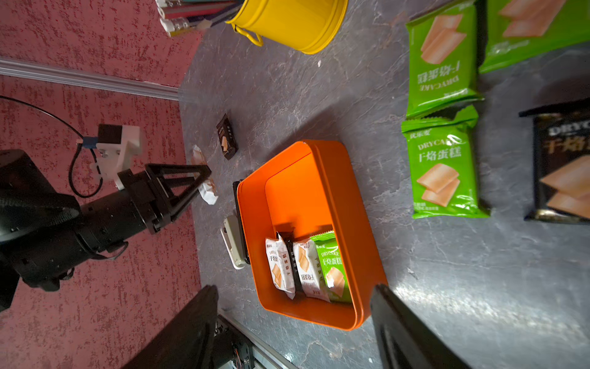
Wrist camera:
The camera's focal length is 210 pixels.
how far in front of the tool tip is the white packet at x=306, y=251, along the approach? Still 15.1 cm.
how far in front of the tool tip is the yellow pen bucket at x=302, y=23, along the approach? Still 20.6 cm.
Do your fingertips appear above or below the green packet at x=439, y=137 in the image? The fingertips appear below the green packet at x=439, y=137 in the image.
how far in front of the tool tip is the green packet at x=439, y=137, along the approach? Still 10.1 cm.
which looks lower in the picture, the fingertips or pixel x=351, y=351 In the picture, pixel x=351, y=351 appears lower than the fingertips.
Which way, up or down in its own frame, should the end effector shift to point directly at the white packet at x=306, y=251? In the gripper's frame, pointing straight at the white packet at x=306, y=251 requires the gripper to move down.
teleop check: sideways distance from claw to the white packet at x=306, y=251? It comes to 1.9 cm right.
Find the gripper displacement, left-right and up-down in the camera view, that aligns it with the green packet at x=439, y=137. 11.8 cm right and 4.2 cm up in the gripper's frame.
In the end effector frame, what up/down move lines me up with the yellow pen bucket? That's 12.9 cm up, gripper frame.
